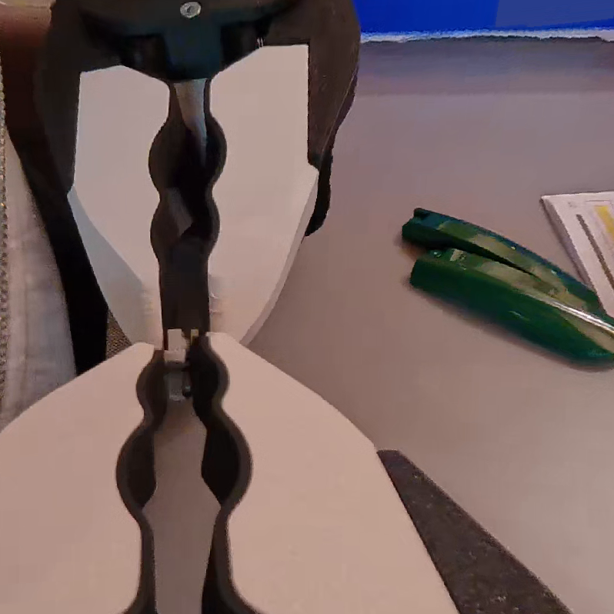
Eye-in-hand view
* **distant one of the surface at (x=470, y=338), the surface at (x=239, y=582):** surface at (x=470, y=338)
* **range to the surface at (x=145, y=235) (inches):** 6.0
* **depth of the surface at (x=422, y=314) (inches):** 10.1
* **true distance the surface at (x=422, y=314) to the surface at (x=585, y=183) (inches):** 4.3
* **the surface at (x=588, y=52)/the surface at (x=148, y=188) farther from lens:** surface at (x=588, y=52)
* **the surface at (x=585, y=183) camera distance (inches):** 12.3
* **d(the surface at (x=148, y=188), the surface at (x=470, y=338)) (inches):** 5.6
